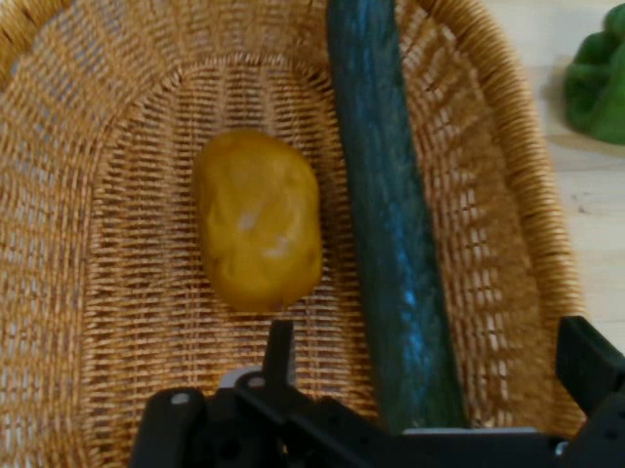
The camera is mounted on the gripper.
Say the depth of the basket seen at (97, 292). In centimeters, please. A rough figure will do. Just the number.
31
camera to the long dark cucumber seen at (390, 223) distance pls
In centimeters, please. A rough figure will do. Just the number.
27
Say the depth of the surface at (414, 406). In centimeters, please. A rough figure will do. Just the number.
25
checking depth order, the surface at (100, 195) or the yellow-brown potato seen at (259, 219) nearer the camera?
yellow-brown potato seen at (259, 219)
What's the range from the camera to the surface at (423, 340) in centimeters? A rough figure will do. Just the number.
26
How far from the camera would you say the surface at (185, 77) is in centimeters? A rough figure will do. Just the number.
35
Would you say the surface at (45, 219) lies more than 51 cm from where the camera is? (Y/N)
N
